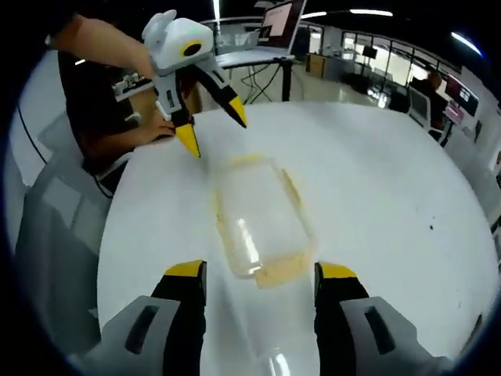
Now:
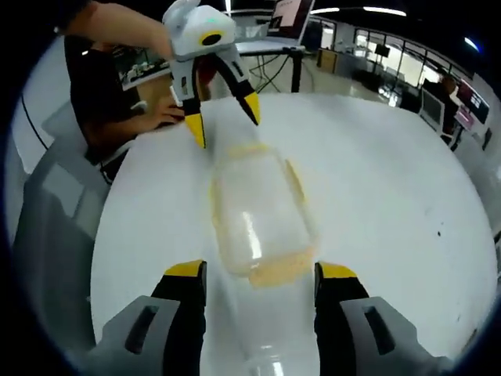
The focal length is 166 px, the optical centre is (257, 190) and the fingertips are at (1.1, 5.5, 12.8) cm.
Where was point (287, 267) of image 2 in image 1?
[289, 267]
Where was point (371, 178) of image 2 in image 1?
[363, 180]
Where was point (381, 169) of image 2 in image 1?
[372, 171]
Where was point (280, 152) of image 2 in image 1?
[276, 161]
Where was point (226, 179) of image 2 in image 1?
[225, 187]
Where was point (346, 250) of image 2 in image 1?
[343, 249]
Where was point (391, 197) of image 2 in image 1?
[382, 197]
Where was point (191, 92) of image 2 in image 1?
[178, 104]
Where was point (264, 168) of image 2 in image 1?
[260, 177]
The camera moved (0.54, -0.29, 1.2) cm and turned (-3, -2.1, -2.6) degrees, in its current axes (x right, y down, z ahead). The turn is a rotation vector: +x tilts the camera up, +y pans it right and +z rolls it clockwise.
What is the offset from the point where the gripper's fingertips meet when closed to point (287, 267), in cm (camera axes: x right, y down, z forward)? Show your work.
In image 1: (289, 267)
Lens distortion: small
Corrected for the turn = (289, 267) rotated by (3, 2.1, 2.6) degrees = (291, 259)
Disparity in y = 259 - 267 = -8 px, too small to triangulate
Depth ~ 15.6 cm
Right of the camera ~ 3.1 cm
Down from the camera ~ 8.0 cm
From the fingertips = (right, down, depth) - fingertips = (3.1, 8.0, 15.6) - (1.1, 5.5, 12.8) = (2.0, 2.5, 2.8) cm
If I closed now, would that point be between the fingertips? no
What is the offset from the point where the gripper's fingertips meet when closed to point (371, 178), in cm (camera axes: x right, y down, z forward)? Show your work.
In image 1: (363, 180)
Lens distortion: too large to triangulate
Depth ~ 22.7 cm
Right of the camera ~ 18.8 cm
Down from the camera ~ -2.0 cm
From the fingertips = (right, down, depth) - fingertips = (18.8, -2.0, 22.7) - (1.1, 5.5, 12.8) = (17.7, -7.5, 9.9) cm
If I closed now, would that point be between the fingertips? no
